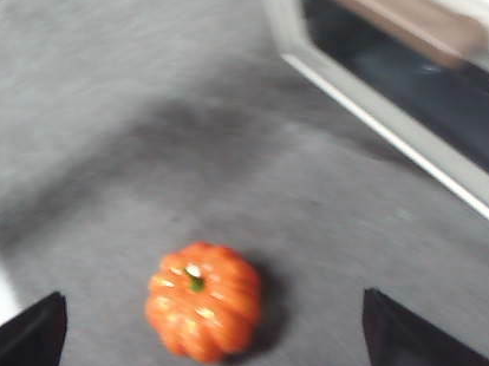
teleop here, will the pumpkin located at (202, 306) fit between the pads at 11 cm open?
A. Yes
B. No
A.
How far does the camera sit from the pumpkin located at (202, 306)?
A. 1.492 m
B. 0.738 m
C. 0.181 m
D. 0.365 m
D.
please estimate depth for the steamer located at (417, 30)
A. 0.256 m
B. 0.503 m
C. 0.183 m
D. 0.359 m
A.
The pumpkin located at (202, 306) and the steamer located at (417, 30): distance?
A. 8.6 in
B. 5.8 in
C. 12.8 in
A.
